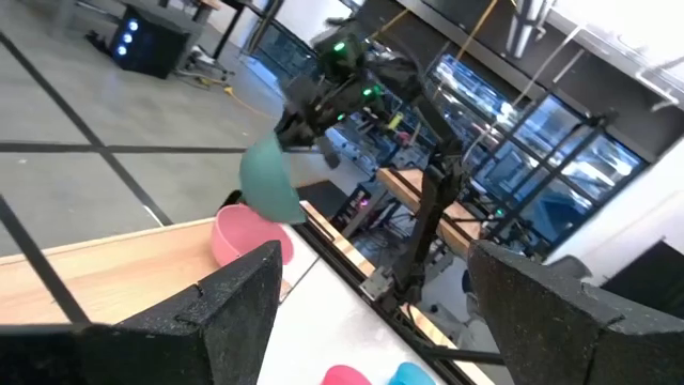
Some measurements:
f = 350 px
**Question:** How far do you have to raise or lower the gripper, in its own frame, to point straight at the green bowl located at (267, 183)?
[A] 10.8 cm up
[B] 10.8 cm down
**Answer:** [B]

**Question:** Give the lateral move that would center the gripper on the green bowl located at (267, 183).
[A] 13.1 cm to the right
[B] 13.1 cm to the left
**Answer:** [B]

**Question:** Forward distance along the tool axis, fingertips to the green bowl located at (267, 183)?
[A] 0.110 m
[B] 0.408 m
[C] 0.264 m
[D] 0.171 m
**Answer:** [B]

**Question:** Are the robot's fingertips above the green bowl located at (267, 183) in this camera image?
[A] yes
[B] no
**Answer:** [B]

